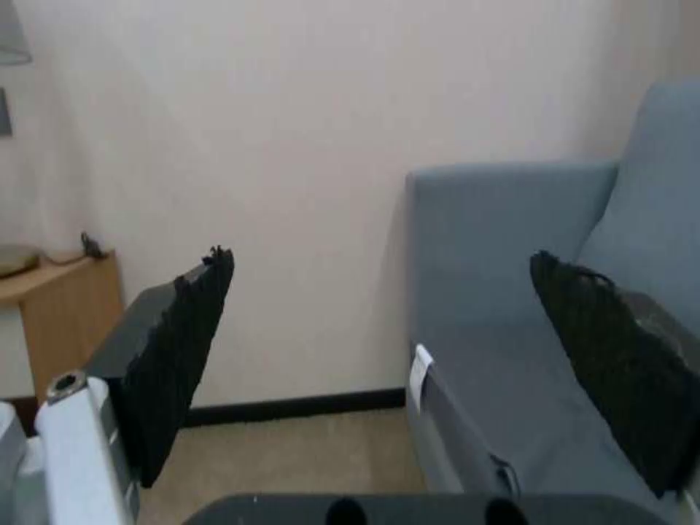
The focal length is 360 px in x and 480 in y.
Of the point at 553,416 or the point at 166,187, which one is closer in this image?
the point at 553,416

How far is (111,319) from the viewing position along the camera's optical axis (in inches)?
37.84

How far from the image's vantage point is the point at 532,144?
3.459ft

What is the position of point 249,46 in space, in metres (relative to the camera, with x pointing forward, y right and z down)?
(0.963, -0.273, -0.441)

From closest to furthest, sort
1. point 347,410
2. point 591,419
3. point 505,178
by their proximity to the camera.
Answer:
1. point 591,419
2. point 505,178
3. point 347,410

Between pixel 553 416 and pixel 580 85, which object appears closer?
pixel 553 416

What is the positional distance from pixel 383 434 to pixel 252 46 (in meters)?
0.902

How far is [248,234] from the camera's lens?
3.394ft

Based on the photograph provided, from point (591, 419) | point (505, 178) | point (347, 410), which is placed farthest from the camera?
point (347, 410)

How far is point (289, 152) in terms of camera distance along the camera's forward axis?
39.78 inches

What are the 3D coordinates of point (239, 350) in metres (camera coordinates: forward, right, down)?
(1.080, -0.337, 0.199)

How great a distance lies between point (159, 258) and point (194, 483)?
18.66 inches

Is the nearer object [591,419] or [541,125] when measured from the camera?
[591,419]

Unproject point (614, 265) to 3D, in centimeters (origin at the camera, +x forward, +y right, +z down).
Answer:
(75.8, 56.5, 0.4)

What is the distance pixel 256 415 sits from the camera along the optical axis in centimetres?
110.9

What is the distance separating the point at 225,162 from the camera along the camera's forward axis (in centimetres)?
100.2

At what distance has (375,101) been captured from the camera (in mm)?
1007

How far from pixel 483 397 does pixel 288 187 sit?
676 mm

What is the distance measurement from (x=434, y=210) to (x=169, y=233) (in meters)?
0.743

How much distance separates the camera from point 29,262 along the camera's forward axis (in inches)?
32.30

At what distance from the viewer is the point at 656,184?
72.3 cm

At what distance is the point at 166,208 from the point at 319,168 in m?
0.442

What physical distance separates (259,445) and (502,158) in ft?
3.127
